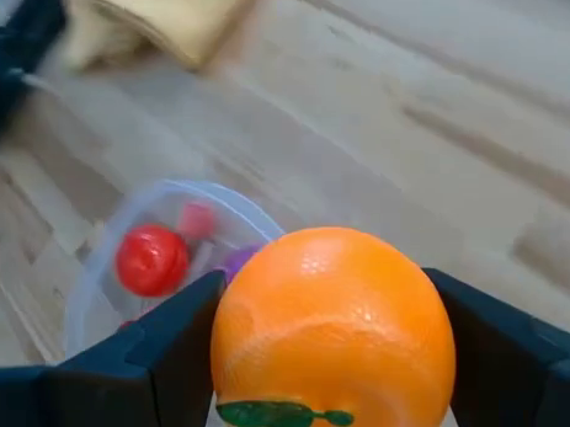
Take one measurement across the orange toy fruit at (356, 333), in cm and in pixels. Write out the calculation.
Real size ~ 4.8 cm
Edge pixels: (212, 333), (452, 333)
Size in the image = 452 - 212 = 240 px
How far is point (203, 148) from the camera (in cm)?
34.3
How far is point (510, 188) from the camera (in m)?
0.241
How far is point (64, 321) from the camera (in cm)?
36.5
